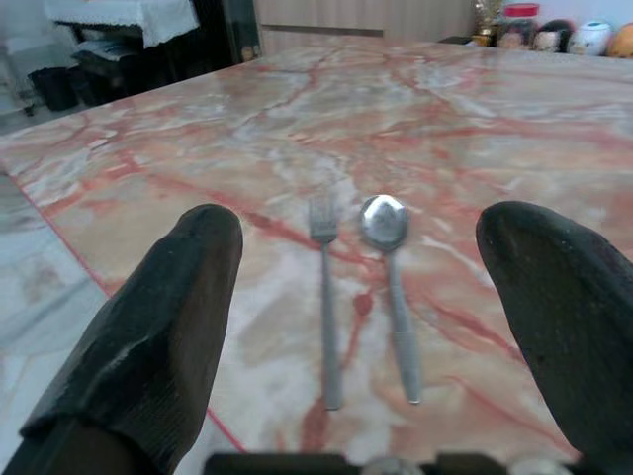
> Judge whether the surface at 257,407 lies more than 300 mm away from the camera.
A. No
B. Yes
A
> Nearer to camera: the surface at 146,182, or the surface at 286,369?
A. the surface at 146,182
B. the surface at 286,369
B
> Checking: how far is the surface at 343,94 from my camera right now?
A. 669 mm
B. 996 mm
A
